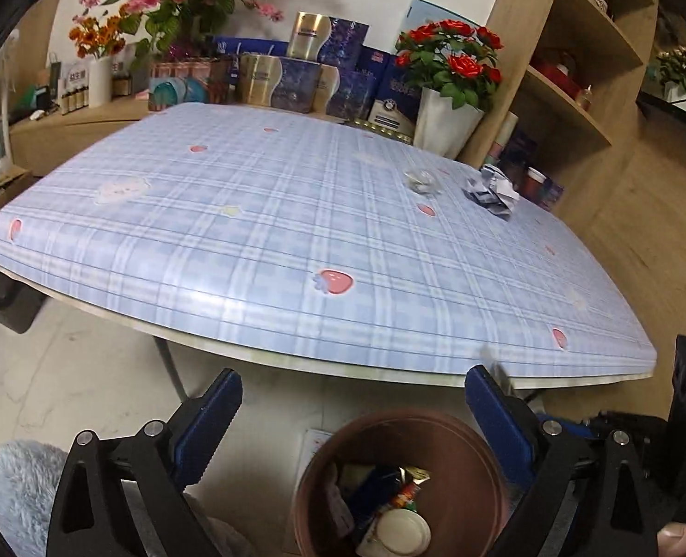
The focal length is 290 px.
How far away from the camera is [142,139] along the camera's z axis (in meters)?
0.323

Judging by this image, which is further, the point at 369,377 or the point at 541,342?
the point at 541,342

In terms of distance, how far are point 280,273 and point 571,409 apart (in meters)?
0.987

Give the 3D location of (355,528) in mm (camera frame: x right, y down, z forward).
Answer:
(15, 348, 283)

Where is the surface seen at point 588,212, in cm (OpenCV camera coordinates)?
(82.3, -23.2, 67.3)

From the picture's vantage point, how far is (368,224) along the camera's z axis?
11.14 inches

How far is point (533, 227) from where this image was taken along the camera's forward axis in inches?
19.45

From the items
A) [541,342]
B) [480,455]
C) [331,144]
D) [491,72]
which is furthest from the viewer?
[491,72]

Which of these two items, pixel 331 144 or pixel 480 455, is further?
pixel 331 144

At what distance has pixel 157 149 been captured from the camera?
304 millimetres

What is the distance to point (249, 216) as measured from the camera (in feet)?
0.784

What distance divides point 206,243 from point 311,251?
84 mm

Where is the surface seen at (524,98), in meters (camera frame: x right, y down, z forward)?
(0.665, -0.679, 0.738)

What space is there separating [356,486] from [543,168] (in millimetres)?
1180

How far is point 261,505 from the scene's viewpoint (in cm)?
41.1

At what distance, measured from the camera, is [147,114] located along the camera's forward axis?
0.546 m

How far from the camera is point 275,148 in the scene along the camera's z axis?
381 millimetres

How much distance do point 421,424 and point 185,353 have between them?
0.570 meters

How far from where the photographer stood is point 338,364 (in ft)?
0.617

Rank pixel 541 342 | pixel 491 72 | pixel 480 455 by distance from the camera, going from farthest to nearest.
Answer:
pixel 491 72
pixel 480 455
pixel 541 342

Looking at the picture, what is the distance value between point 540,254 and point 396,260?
0.318 m

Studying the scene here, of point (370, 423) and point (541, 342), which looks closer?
point (541, 342)

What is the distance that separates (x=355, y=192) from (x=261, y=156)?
138 millimetres
